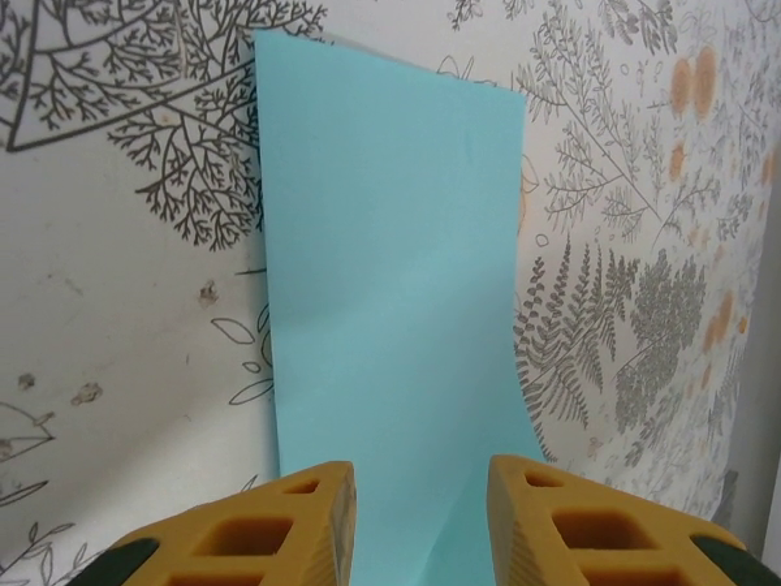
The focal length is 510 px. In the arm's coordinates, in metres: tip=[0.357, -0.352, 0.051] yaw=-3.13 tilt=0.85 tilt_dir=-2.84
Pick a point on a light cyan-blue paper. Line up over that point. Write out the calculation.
Light cyan-blue paper: pixel (392, 160)
Spot straight below the gripper: (299, 419)
Offset right in the image ~ 0.032 m
Offset up in the image ~ 0.059 m
Image right, in the arm's axes = (cos(yaw), sin(yaw)) = (cos(-3.13), sin(-3.13)) = (-1.000, -0.012)
Image up, in the arm's axes = (-sin(yaw), cos(yaw)) = (0.012, -1.000)
Move = offset right * image right + offset up * image up = 0.032 * (-1.000, -0.012) + 0.059 * (0.012, -1.000) = (-0.031, -0.059) m
Target = tip + move = (0.357, -0.352) + (-0.031, -0.059) = (0.326, -0.411) m
Length of the move = sqrt((-0.031)**2 + (-0.059)**2) = 0.067 m
Lined up to begin with (within 0.02 m)? 0.067 >= 0.02, so no
